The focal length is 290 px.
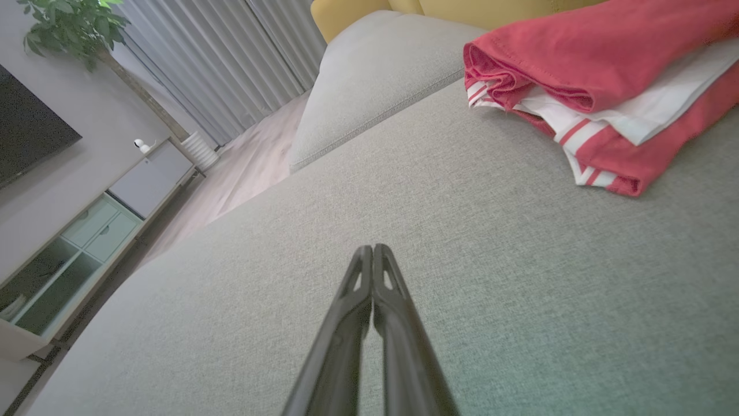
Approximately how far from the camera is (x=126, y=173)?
2.146m

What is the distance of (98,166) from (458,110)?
3074 millimetres

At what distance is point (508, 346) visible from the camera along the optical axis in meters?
0.142

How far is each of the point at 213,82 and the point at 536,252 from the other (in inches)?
164.98

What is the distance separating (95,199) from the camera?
1880 millimetres

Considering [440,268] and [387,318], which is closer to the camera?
[387,318]

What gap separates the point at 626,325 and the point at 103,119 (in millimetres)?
3560

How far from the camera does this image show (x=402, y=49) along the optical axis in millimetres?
723

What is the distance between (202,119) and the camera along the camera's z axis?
11.967ft

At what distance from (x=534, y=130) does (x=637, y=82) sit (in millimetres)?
68

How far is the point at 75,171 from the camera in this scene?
2.092 meters

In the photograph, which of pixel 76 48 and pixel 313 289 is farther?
pixel 76 48

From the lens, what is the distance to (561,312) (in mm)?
140

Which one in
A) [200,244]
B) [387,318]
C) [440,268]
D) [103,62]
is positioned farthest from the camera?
[103,62]

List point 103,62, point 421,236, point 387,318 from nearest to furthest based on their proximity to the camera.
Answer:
1. point 387,318
2. point 421,236
3. point 103,62

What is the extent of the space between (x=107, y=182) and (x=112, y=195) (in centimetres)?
11.0

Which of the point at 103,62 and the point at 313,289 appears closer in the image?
the point at 313,289

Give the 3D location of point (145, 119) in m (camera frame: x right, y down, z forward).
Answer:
(-2.285, -1.135, 2.816)

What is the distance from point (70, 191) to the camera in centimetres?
202.0

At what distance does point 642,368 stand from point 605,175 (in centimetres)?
10.5

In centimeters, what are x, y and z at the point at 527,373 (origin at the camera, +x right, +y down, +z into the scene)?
(7.5, 6.8, 13.3)

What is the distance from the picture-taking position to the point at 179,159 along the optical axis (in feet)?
8.874

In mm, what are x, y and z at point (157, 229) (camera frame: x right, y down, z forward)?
(-1851, -11, 2437)
